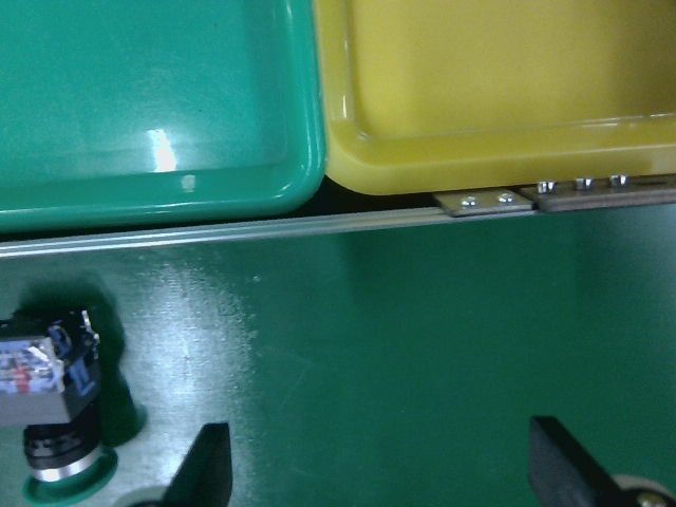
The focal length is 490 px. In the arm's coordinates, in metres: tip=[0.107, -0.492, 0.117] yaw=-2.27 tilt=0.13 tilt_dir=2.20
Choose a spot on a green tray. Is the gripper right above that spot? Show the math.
Green tray: pixel (149, 111)
Spot straight below the gripper: (371, 358)
Offset right in the picture ≈ -0.109 m
Offset up in the picture ≈ 0.107 m
Picture right, in the arm's axes = (cos(yaw), sin(yaw)) = (cos(-2.27), sin(-2.27)) = (-0.644, -0.765)
Picture up, in the arm's axes = (-sin(yaw), cos(yaw)) = (0.765, -0.644)
Move = offset right × picture right + offset up × picture up = -0.109 × (-0.644, -0.765) + 0.107 × (0.765, -0.644) = (0.152, 0.014) m
Goal = tip + move = (0.107, -0.492) + (0.152, 0.014) = (0.259, -0.478) m
Length of the move = √(0.152² + 0.014²) = 0.153 m
Lined up (within 0.02 m)? 0.153 ≥ 0.02, so no
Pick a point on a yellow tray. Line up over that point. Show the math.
Yellow tray: pixel (451, 94)
Spot straight below the gripper: (371, 358)
Offset right in the picture ≈ 0.042 m
Offset up in the picture ≈ 0.112 m
Picture right, in the arm's axes = (cos(yaw), sin(yaw)) = (cos(-2.27), sin(-2.27)) = (-0.644, -0.765)
Picture up, in the arm's axes = (-sin(yaw), cos(yaw)) = (0.765, -0.644)
Move = offset right × picture right + offset up × picture up = 0.042 × (-0.644, -0.765) + 0.112 × (0.765, -0.644) = (0.059, -0.104) m
Goal = tip + move = (0.107, -0.492) + (0.059, -0.104) = (0.166, -0.596) m
Length of the move = √(0.059² + (-0.104)²) = 0.120 m
Lined up to begin with (within 0.02 m)? 0.120 ≥ 0.02, so no
